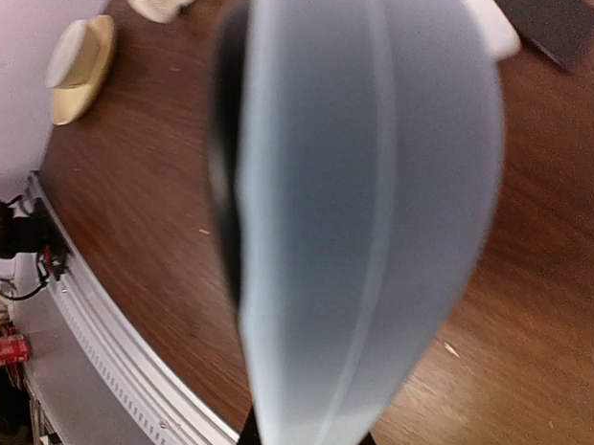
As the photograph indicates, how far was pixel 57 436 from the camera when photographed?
49.5cm

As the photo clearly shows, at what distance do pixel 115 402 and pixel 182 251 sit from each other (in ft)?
0.888

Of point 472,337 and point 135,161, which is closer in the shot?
point 472,337

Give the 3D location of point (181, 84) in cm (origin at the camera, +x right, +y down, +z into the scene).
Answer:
(-12.3, -14.6, 30.9)

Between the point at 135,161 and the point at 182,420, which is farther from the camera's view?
the point at 135,161

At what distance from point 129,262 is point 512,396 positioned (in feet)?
1.248

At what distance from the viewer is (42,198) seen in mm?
489

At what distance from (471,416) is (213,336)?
0.725 feet

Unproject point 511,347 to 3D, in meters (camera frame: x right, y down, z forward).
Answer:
(0.137, 0.081, 0.166)

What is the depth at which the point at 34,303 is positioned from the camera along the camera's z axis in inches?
19.75

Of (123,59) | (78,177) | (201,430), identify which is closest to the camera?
(201,430)

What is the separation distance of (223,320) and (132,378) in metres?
0.185

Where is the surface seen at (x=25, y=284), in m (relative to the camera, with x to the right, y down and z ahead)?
(-0.605, 0.139, 0.538)

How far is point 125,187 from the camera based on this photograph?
34.5 cm

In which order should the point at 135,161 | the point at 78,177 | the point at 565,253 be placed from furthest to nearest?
the point at 78,177 → the point at 135,161 → the point at 565,253

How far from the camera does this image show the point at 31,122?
1.647 feet

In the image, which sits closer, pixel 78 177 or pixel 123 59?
pixel 123 59

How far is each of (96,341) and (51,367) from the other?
261 millimetres

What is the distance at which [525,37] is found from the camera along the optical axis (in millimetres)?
164

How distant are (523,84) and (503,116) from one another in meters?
0.030

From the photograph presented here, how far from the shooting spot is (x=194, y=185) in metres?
0.289

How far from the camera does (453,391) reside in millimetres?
180

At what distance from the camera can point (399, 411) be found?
19.7 cm
